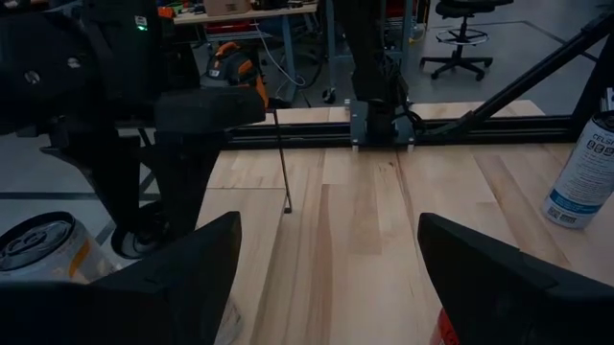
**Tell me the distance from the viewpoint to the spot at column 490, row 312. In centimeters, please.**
The camera is 7.4 cm from the spot at column 490, row 312.

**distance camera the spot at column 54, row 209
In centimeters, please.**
Roughly 196.7 cm from the viewpoint.

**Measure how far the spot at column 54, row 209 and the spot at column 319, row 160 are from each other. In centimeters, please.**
That's roughly 215.3 cm.

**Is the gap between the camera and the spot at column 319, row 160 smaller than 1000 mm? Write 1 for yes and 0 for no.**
1

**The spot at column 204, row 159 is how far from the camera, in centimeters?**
That's 19.6 cm.

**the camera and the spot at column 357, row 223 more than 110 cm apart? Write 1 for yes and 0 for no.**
0

